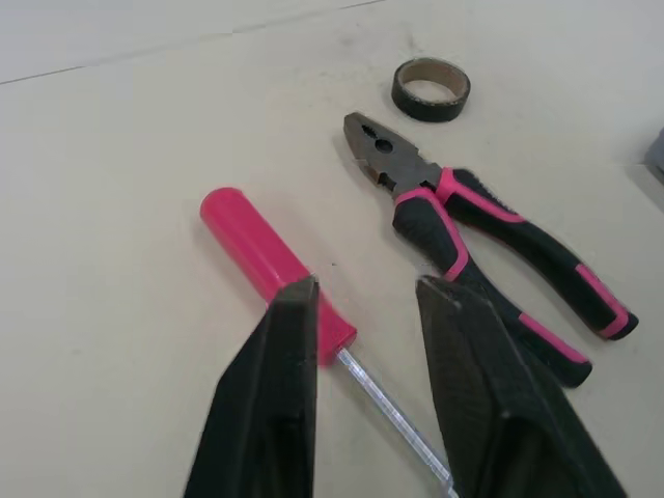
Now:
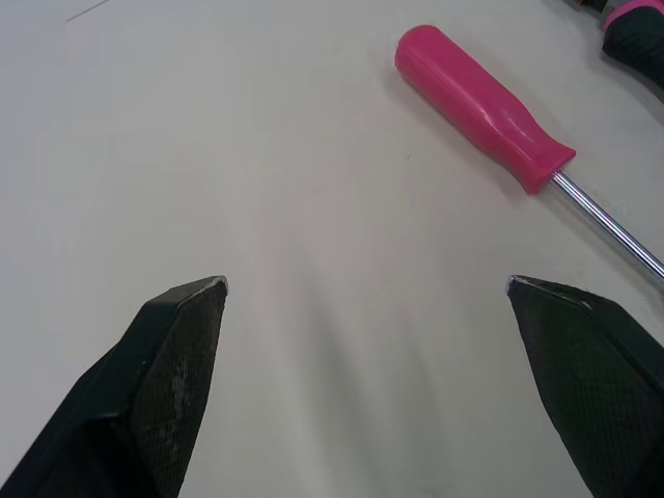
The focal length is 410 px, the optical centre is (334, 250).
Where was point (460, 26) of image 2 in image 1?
[274, 187]
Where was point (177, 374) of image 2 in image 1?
on the gripper
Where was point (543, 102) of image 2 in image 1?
[341, 269]
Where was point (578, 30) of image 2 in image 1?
[376, 205]
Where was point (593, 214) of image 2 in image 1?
[377, 389]
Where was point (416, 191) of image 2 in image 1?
[205, 357]
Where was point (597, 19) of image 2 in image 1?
[392, 197]
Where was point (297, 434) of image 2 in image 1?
out of view
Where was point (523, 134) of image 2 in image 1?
hidden
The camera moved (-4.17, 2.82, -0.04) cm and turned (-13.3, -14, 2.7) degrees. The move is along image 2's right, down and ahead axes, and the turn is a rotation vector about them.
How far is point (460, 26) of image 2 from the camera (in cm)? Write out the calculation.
Match in image 1: (274, 187)
Lens distortion: small
Corrected for the turn = (274, 187) rotated by (13.3, 14, -2.7) degrees = (369, 85)
Disparity in x = 369 - 460 = -91 px
Pixels from centre = 369 - 334 = 35 px
Depth = (focal length * move right - pixels from centre * move ahead) / disparity = (410 * (-4.17) - 35 * (-0.04)) / (-91) = (-1709.7 - (-1.4)) / (-91) = -1708.3 / (-91) = 18.8 cm
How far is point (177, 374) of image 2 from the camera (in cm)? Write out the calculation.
Match in image 1: it moves with the camera, so can't triangulate
Depth by eye ~ 6.9 cm
